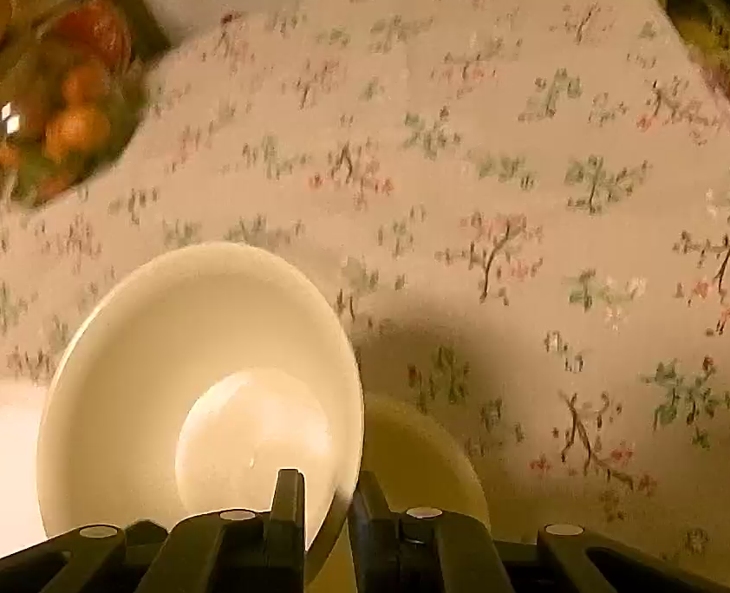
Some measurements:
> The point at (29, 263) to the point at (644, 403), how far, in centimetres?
roughly 40 centimeters
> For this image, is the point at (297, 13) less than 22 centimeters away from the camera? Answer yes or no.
no
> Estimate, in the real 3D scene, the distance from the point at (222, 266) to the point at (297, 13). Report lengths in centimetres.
roughly 41 centimeters
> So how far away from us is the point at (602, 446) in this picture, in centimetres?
roughly 25 centimeters
